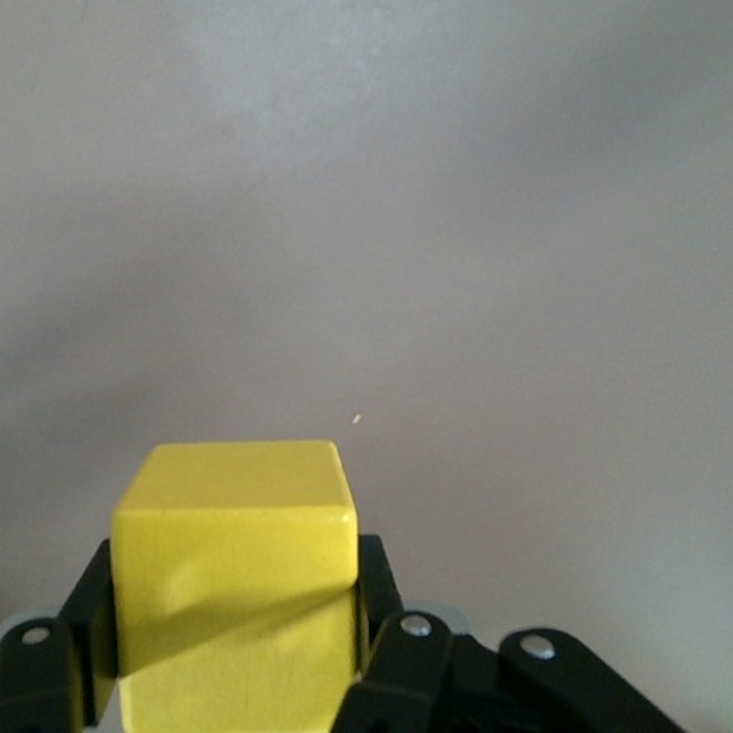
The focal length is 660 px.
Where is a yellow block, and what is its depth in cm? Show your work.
Location: (233, 536)
Endpoints: (116, 586), (352, 586)
Apparent size = 352 - 116 = 236 px
Real size ≈ 4.7 cm
Distance = focal length · real size / apparent size = 660 · 4.7 / 236 = 13.1 cm
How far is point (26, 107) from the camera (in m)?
0.367
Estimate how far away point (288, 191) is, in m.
0.396
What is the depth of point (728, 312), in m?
0.453
